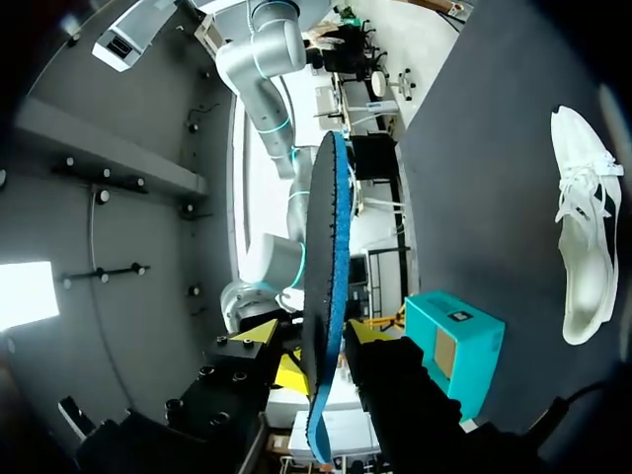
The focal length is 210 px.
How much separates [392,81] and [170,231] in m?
3.80

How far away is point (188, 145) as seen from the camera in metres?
2.77

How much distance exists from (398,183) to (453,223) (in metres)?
2.81

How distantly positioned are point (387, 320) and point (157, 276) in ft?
9.80

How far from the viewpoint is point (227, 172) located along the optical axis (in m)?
2.90

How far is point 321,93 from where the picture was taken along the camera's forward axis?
3.19 metres

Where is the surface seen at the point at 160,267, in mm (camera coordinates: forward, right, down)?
(2157, -1991, 322)

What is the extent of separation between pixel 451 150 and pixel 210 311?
3624 mm

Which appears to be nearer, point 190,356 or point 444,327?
point 444,327

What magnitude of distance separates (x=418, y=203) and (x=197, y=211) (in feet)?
10.80

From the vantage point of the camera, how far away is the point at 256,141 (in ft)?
10.83

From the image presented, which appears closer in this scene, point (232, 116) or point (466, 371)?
point (466, 371)

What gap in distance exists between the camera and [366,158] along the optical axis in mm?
1944

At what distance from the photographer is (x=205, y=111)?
3.03 m

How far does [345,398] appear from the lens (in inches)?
102.63

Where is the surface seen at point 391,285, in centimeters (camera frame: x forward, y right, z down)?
(309.6, 122.2, 69.0)

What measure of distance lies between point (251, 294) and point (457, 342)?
15.36 inches

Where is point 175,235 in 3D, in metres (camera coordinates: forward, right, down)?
(2.540, -2.009, -0.097)

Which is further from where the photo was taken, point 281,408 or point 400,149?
point 281,408

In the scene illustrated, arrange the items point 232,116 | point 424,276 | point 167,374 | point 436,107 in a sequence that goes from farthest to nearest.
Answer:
point 232,116 → point 167,374 → point 424,276 → point 436,107

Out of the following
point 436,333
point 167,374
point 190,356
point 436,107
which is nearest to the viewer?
point 436,107

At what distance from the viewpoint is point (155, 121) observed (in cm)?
187.5

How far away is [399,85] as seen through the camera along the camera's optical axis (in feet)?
6.03
